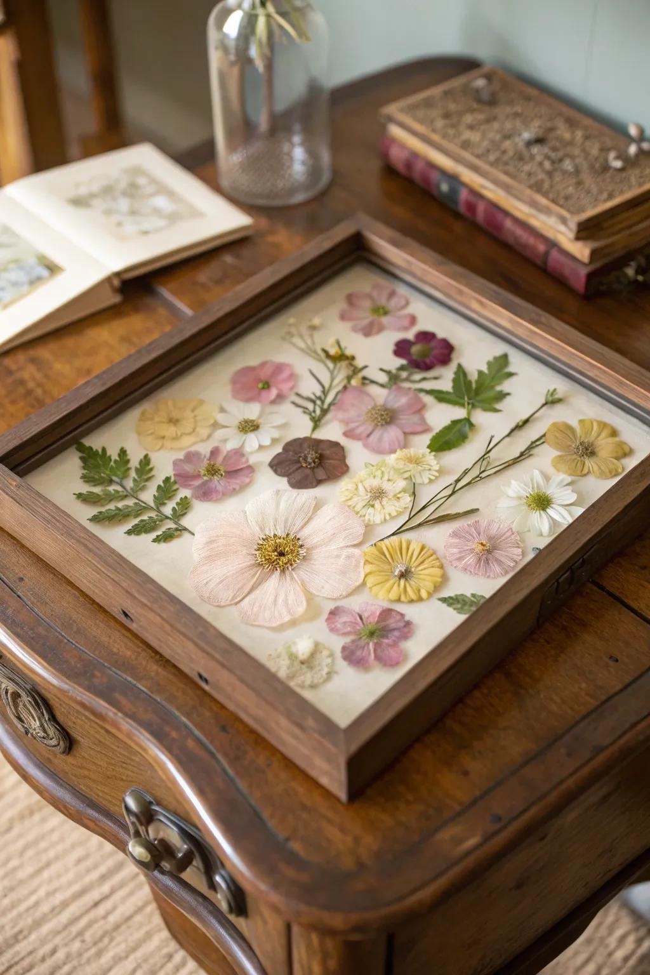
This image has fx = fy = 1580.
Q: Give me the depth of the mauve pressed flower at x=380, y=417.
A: 81.9 centimeters.
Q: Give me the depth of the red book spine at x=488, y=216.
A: 95.9 centimeters.
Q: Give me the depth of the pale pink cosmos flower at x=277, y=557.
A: 75.2 centimeters.
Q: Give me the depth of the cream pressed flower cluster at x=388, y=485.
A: 78.2 centimeters.
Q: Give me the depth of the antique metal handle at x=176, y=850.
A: 77.7 centimeters.
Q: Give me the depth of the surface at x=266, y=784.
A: 69.7 centimeters.
